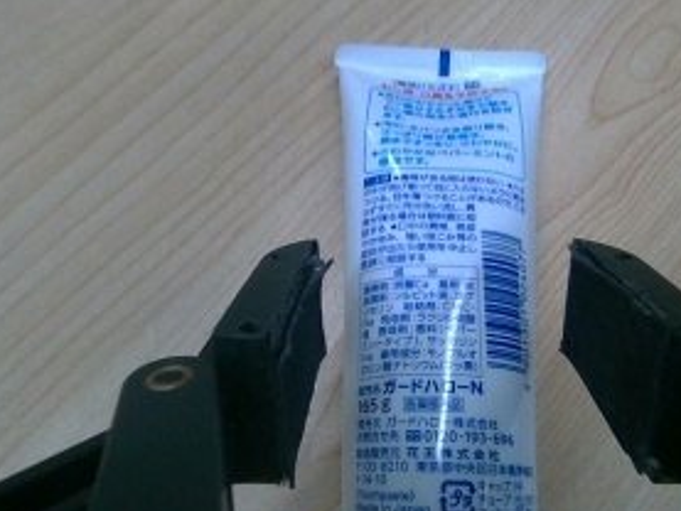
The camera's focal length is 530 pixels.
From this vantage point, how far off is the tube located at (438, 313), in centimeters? 11.1 cm
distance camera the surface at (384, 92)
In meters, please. 0.147 m
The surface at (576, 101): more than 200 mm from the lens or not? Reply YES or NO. NO
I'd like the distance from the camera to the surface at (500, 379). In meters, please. 0.105 m
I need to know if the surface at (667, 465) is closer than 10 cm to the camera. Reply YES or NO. YES
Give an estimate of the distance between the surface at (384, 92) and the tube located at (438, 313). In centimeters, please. 6.9 cm
